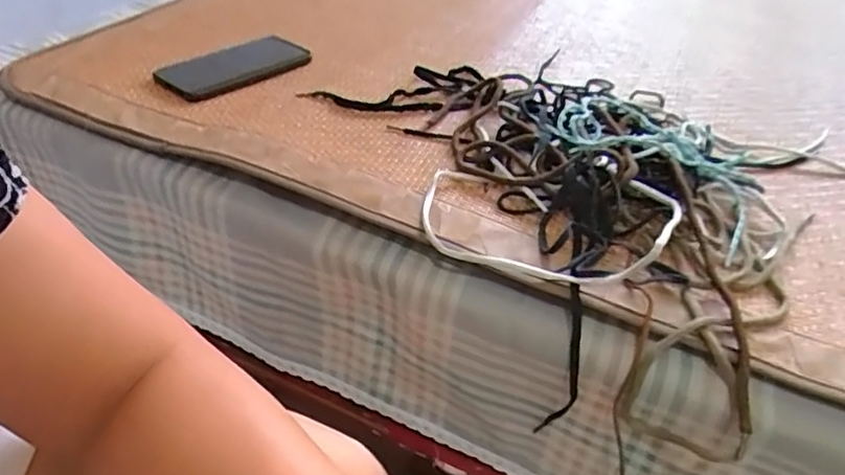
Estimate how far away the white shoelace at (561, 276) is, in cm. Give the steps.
Endpoints: (421, 209), (679, 223)
True size ≈ 19.9 cm
Apparent size = √((679 − 421)² + (223 − 209)²) = 258 px
Focal length ≈ 600 px
Distance from the camera = focal length × true size / apparent size = 600 × 19.9 / 258 = 46.3 cm
